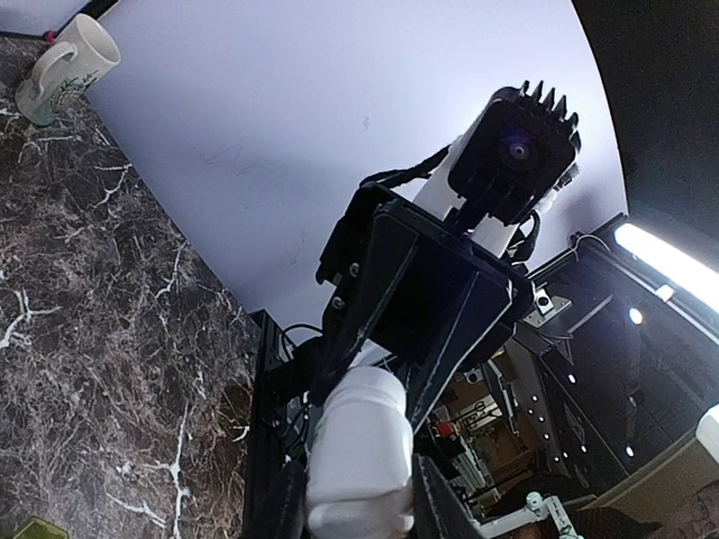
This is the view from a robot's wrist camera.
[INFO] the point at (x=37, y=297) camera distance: 28.9 centimetres
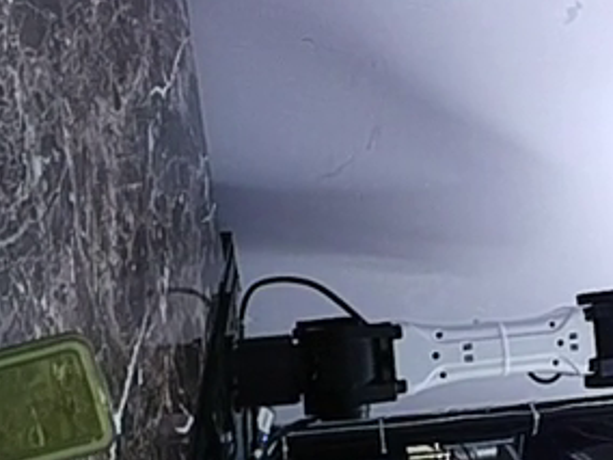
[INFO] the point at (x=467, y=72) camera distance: 75.7 centimetres
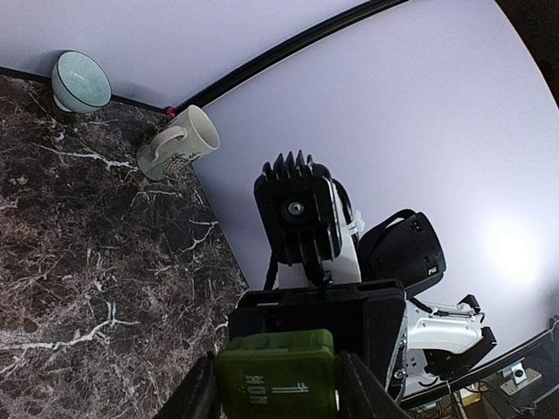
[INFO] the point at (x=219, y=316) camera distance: 53.7 centimetres
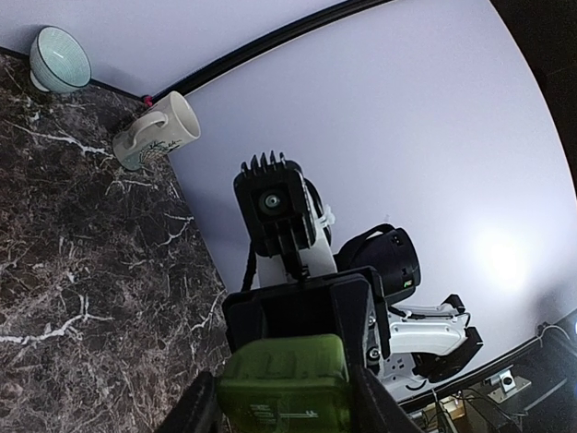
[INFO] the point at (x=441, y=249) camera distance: 69.0 centimetres
